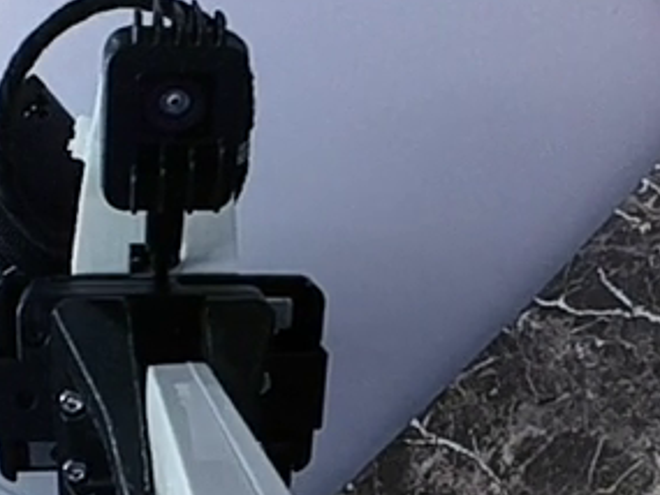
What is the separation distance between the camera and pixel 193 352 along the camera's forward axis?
21.2cm

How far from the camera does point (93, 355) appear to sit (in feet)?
0.622

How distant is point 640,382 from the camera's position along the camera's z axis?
1.756ft

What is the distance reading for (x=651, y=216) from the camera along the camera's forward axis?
0.679 meters

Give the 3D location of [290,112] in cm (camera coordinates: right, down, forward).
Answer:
(-3.4, -11.9, 69.2)

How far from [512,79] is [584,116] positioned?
0.285 feet

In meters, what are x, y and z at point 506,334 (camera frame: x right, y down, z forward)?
(0.162, 0.078, 0.716)

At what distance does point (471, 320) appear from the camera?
2.489 ft

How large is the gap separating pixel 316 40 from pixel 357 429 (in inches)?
14.37

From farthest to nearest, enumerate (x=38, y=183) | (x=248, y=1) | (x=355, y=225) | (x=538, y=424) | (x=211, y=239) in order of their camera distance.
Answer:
(x=355, y=225) → (x=248, y=1) → (x=538, y=424) → (x=38, y=183) → (x=211, y=239)

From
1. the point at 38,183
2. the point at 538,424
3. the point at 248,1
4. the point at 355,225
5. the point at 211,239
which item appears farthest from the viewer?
the point at 355,225

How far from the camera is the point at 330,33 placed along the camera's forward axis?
2.262 feet

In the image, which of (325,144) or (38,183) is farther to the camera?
(325,144)

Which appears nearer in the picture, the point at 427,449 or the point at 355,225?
the point at 427,449

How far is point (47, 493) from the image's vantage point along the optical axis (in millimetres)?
536

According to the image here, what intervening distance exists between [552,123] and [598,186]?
0.269ft

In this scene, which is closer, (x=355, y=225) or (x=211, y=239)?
(x=211, y=239)

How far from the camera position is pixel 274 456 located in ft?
0.790

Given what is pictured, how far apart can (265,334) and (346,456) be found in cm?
57.4

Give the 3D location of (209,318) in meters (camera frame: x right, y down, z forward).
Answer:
(-0.032, 0.019, 0.207)

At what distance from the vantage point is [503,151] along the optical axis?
2.439ft

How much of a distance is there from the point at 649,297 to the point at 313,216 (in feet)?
0.979

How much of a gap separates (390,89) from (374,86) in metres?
0.015
